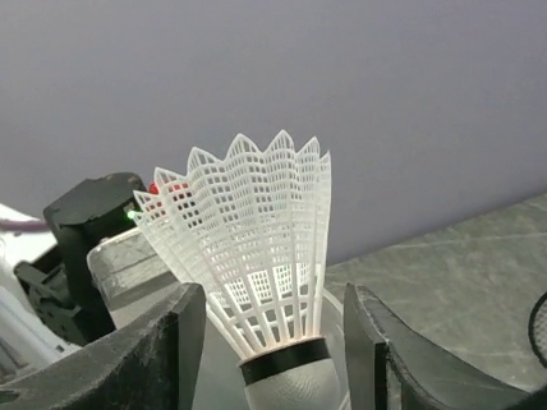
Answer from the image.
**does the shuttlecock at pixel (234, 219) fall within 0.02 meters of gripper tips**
no

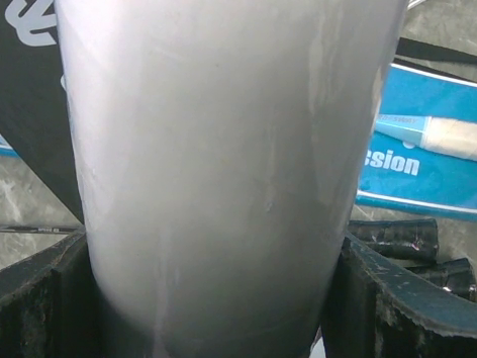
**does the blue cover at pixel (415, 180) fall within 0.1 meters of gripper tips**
no

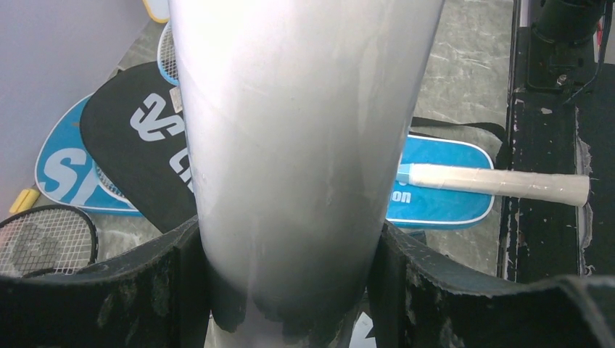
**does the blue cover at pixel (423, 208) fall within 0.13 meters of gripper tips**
no

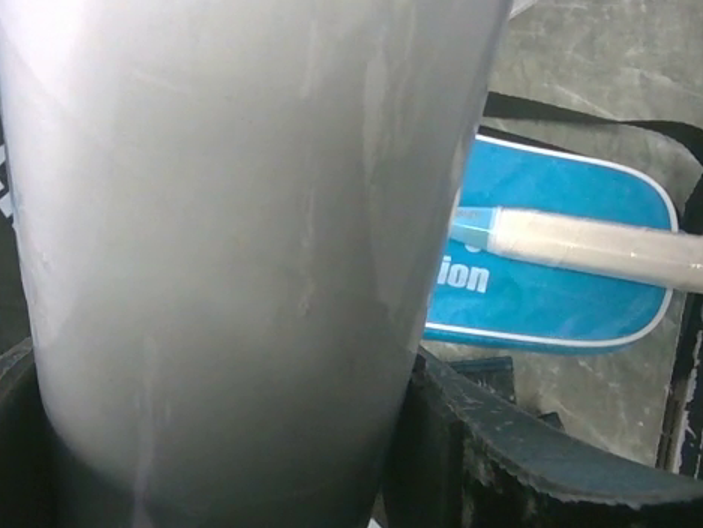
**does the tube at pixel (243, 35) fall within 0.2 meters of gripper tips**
yes

